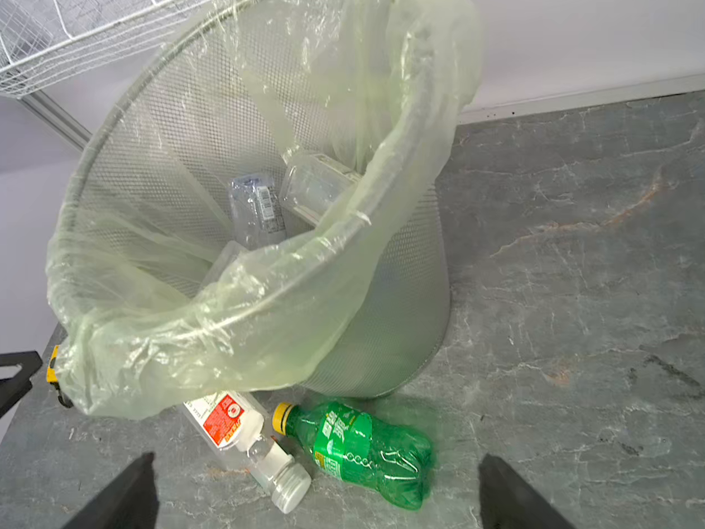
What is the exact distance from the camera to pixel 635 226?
0.40 m

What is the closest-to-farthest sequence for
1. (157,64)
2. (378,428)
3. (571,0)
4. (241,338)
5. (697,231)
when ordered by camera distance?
1. (241,338)
2. (157,64)
3. (378,428)
4. (697,231)
5. (571,0)

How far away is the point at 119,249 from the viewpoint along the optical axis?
25.8 cm

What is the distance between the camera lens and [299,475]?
1.214 ft

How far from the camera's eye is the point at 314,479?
0.39 meters

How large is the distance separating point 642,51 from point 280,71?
421mm

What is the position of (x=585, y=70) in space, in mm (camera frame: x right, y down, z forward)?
(276, -217, 485)

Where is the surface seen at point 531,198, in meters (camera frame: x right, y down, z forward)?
(0.199, -0.069, 0.449)

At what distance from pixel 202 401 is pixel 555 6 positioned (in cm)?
55.0

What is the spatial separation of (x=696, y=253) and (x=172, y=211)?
470mm

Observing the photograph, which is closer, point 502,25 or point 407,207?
point 407,207

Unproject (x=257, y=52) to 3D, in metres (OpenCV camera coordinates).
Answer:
(-0.075, -0.153, 0.287)

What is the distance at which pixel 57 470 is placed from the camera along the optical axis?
501 mm

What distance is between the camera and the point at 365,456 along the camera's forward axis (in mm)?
334

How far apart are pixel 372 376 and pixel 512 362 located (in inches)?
5.55

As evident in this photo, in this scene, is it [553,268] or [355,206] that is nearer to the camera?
[355,206]

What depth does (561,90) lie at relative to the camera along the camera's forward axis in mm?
501

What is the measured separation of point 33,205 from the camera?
25.60 inches

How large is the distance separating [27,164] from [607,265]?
0.91m

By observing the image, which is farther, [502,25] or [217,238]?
[502,25]

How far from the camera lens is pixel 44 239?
66.6 cm

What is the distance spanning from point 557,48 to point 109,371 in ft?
1.78

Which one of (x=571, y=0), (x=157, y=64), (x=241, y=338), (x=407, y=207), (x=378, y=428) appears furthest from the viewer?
(x=571, y=0)
